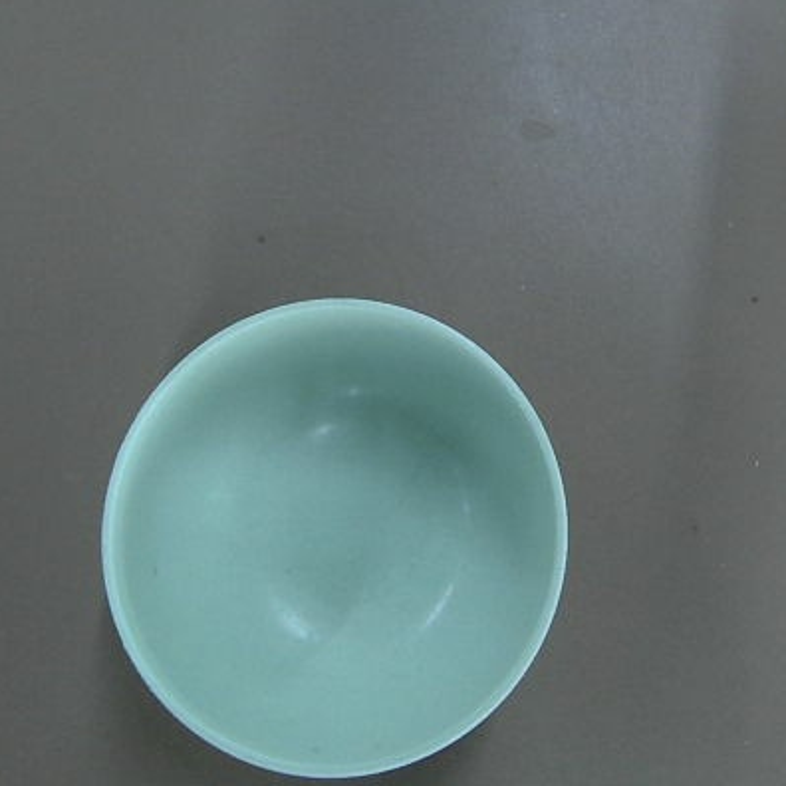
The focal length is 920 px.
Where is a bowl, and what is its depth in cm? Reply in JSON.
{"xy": [336, 528], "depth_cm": 31.6}
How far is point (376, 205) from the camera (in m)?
0.345
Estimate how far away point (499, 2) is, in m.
0.363
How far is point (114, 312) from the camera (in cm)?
33.5
